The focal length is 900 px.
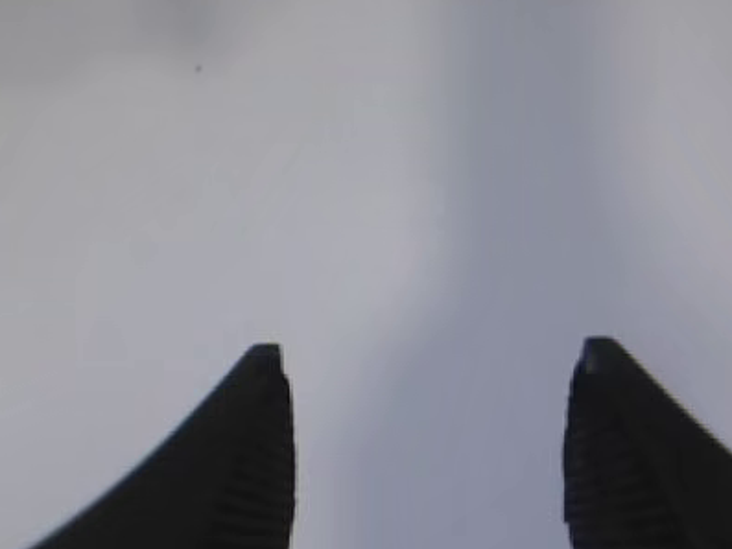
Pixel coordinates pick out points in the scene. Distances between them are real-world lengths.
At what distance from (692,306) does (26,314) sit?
208 millimetres

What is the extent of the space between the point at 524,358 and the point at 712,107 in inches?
3.74

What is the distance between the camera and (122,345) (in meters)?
0.299

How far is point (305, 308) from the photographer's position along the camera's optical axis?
0.287 metres

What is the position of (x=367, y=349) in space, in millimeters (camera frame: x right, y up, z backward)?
(1, -23, -290)

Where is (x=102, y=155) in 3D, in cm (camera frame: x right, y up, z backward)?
(-7.9, 3.6, -27.8)

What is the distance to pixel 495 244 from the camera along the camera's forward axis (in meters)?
0.272

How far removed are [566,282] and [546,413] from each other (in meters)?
0.044

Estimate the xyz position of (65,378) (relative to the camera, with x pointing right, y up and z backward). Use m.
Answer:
(-0.096, -0.033, -0.306)

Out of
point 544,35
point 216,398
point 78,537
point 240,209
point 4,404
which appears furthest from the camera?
point 4,404

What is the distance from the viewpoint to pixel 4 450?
1.045 feet

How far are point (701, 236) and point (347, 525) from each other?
5.88 inches

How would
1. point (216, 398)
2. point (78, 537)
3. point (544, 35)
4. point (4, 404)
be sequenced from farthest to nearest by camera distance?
1. point (4, 404)
2. point (544, 35)
3. point (216, 398)
4. point (78, 537)

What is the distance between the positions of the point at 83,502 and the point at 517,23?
213 mm

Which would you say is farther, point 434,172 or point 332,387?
point 332,387

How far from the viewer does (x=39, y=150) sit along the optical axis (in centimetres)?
28.0

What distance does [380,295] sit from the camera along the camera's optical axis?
11.12 inches

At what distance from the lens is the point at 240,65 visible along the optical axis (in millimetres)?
263

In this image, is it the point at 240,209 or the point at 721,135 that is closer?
the point at 721,135

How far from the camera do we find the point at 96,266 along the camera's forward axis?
291mm

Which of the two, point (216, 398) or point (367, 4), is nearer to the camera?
point (216, 398)

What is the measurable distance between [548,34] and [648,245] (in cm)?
7.0

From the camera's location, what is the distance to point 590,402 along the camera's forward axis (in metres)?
0.104
